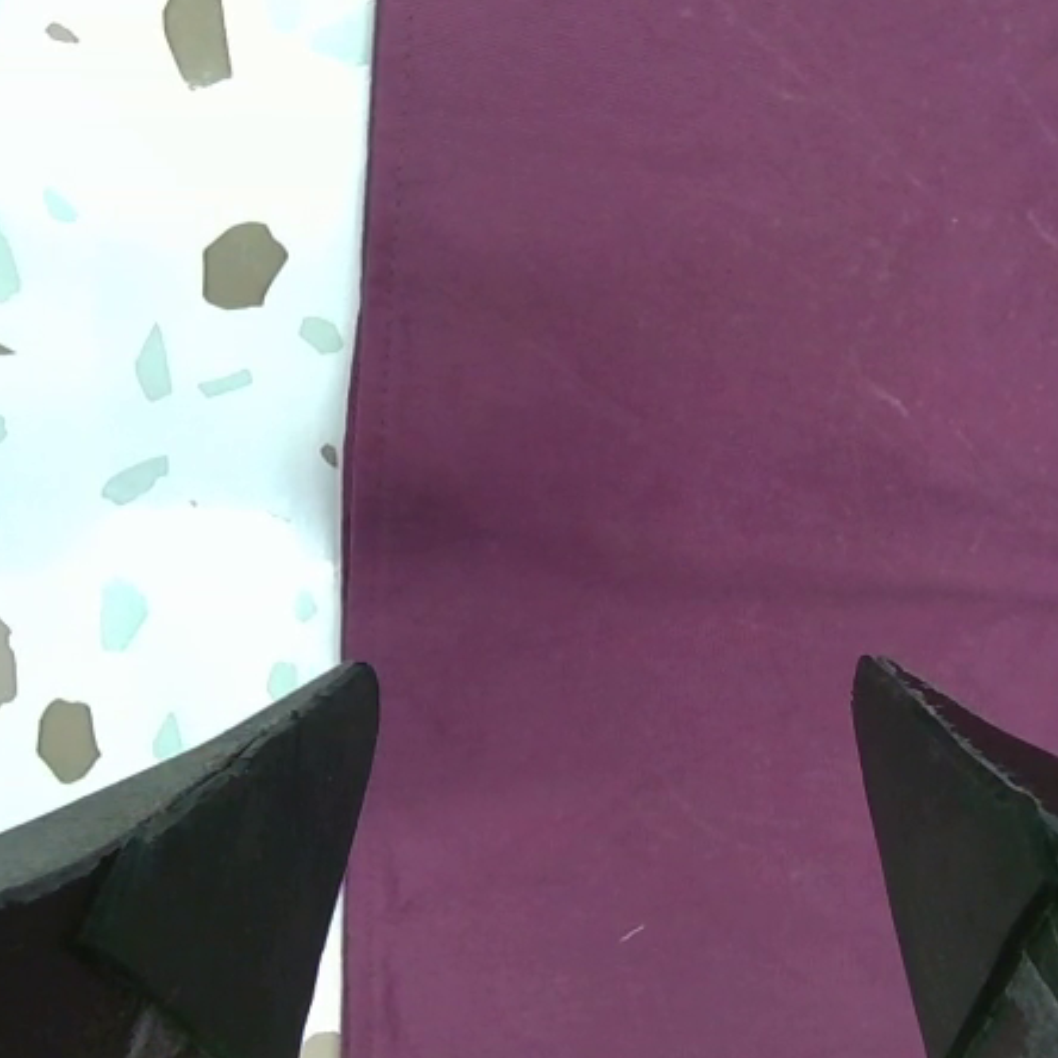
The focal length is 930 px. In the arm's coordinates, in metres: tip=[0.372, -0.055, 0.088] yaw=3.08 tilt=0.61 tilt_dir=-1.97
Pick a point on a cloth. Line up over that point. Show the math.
Cloth: at (756, 389)
Spot straight below the gripper: (558, 538)
Error right in the image ~ 0.047 m
Error up in the image ~ 0.034 m
Image right, in the arm's axes = (cos(yaw), sin(yaw)) = (cos(3.08), sin(3.08)) = (-0.998, 0.062)
Image up, in the arm's axes = (-sin(yaw), cos(yaw)) = (-0.062, -0.998)
Move = error right * image right + error up * image up = 0.047 * (-0.998, 0.062) + 0.034 * (-0.062, -0.998) = (-0.049, -0.031) m
Goal = tip + move = (0.372, -0.055) + (-0.049, -0.031) = (0.323, -0.086) m
Distance to move = sqrt((-0.049)**2 + (-0.031)**2) = 0.058 m
Already lined up (within 0.02 m)? 0.058 >= 0.02, so no
